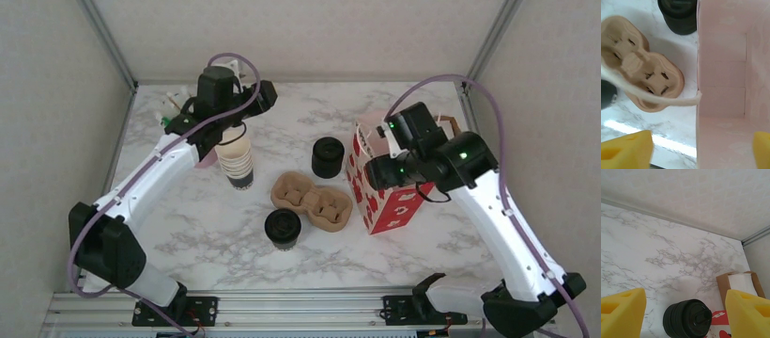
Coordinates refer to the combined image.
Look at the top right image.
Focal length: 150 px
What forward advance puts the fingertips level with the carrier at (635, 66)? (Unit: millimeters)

Around 210 mm to go.

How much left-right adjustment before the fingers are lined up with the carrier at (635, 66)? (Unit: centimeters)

Looks like 13.2 cm left.

